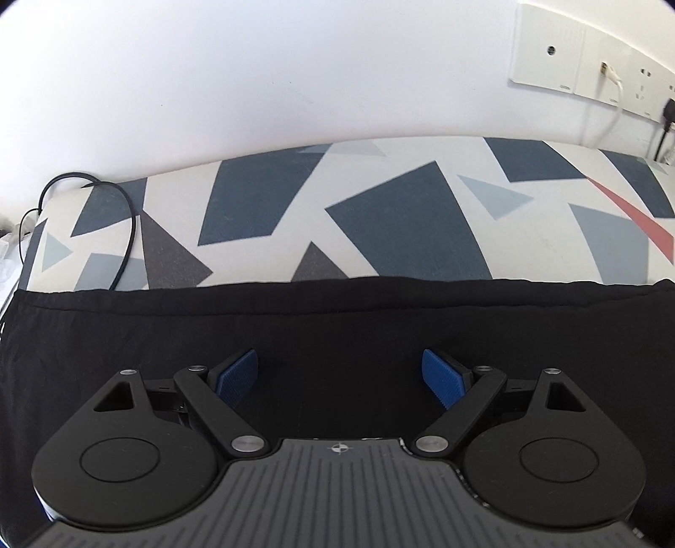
The range from the camera to the surface at 85,235 is 0.256 meters.
From the lens, the surface at 440,126 is about 0.278 meters away.
Measured from the camera, the surface at 484,143 is 0.269 meters away.
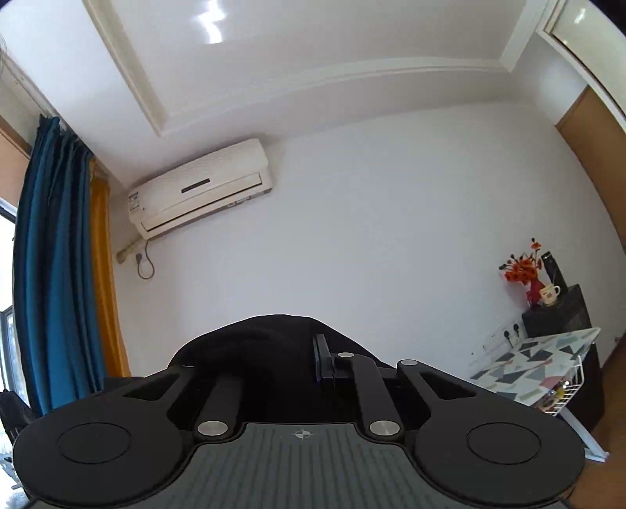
The range from the camera to the surface at 438,329 is 1.343 meters.
From the lens, the surface at 393,255 is about 1.469 meters away.
Measured from the camera, the surface at 213,84 is 1.257 meters away.
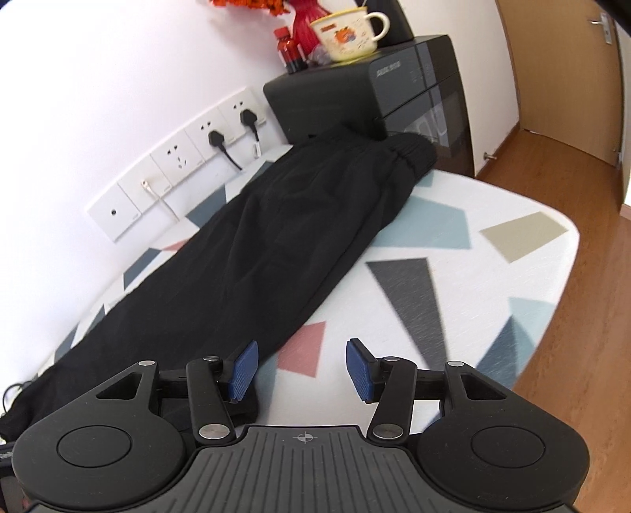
The range from the camera to the surface at 478,285 is 0.202 meters.
From the lens, the surface at 364,167 is about 0.300 meters away.
Measured from the camera, the surface at 230,337 is 0.253 meters away.
